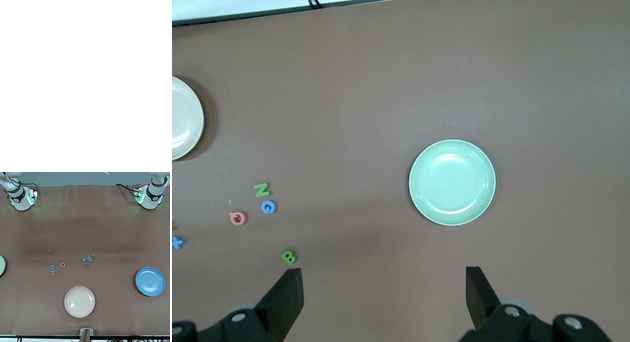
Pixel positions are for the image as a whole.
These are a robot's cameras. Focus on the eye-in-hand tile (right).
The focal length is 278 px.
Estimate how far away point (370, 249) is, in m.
0.66
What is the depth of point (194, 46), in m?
0.63
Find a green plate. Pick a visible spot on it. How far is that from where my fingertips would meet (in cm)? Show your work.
Where the fingertips would meet: at (384, 272), depth ≈ 16.4 cm
Green plate: at (452, 183), depth ≈ 65.0 cm
Ahead = object depth − fingertip depth = 65.0 − 16.4 = 48.6 cm
Right of the fingertips ≈ 12.6 cm
Down from the fingertips ≈ -3.3 cm
Straight-line distance = √(ahead² + right² + down²) = √(48.6² + 12.6² + (-3.3)²) = 50.3 cm
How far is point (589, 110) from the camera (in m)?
0.64
